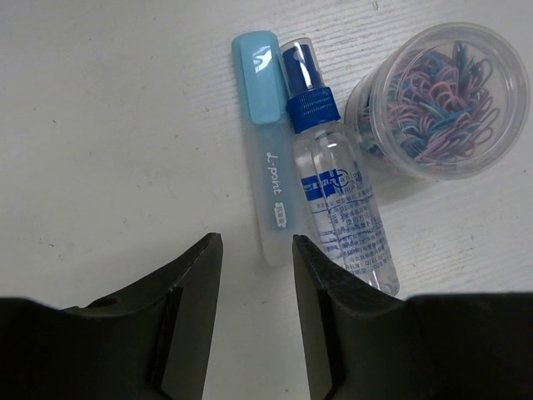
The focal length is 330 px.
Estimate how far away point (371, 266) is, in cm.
15.5
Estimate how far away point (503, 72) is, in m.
0.124
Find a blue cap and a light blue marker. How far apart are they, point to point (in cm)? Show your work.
Blue cap: at (314, 108), depth ≈ 15.0 cm
Light blue marker: at (266, 142), depth ≈ 16.1 cm
Difference across the image ≈ 2.6 cm
Depth difference = 16.1 - 15.0 = 1.1 cm
Straight-line distance = √(difference across the image² + depth difference²) = √(2.6² + 1.1²) = 2.8 cm
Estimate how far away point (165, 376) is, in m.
0.072
